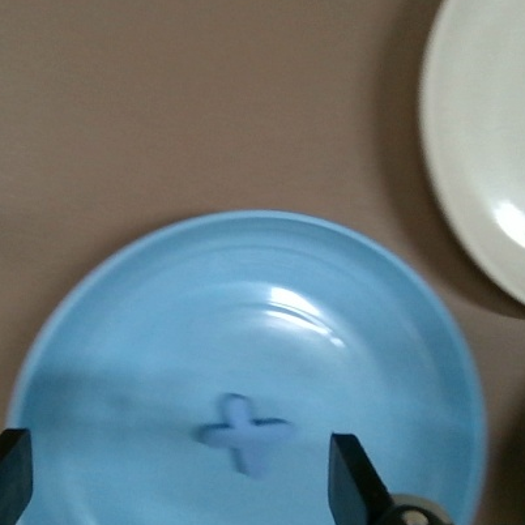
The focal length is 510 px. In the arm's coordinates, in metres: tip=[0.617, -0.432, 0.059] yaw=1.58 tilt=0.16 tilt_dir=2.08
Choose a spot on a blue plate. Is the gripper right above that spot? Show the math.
Blue plate: at (187, 387)
Going straight down, the gripper lands at: (170, 407)
Offset right in the image ~ 0.007 m
Offset up in the image ~ 0.008 m
Image right, in the arm's axes = (cos(yaw), sin(yaw)) = (cos(1.58), sin(1.58)) = (-0.009, 1.000)
Image up, in the arm's axes = (-sin(yaw), cos(yaw)) = (-1.000, -0.009)
Move = offset right * image right + offset up * image up = 0.007 * (-0.009, 1.000) + 0.008 * (-1.000, -0.009) = (-0.008, 0.007) m
Goal = tip + move = (0.617, -0.432) + (-0.008, 0.007) = (0.609, -0.425) m
Length of the move = sqrt((-0.008)**2 + 0.007**2) = 0.011 m
Lined up (within 0.02 m)? 0.011 < 0.02, so yes
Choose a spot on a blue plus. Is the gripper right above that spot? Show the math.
Blue plus: at (244, 435)
Going straight down, the gripper lands at: (170, 407)
Offset right in the image ~ 0.031 m
Offset up in the image ~ -0.012 m
Image right, in the arm's axes = (cos(yaw), sin(yaw)) = (cos(1.58), sin(1.58)) = (-0.009, 1.000)
Image up, in the arm's axes = (-sin(yaw), cos(yaw)) = (-1.000, -0.009)
Move = offset right * image right + offset up * image up = 0.031 * (-0.009, 1.000) + (-0.012) * (-1.000, -0.009) = (0.012, 0.031) m
Goal = tip + move = (0.617, -0.432) + (0.012, 0.031) = (0.629, -0.401) m
Length of the move = sqrt(0.012**2 + 0.031**2) = 0.033 m
Lined up (within 0.02 m)? 0.033 >= 0.02, so no
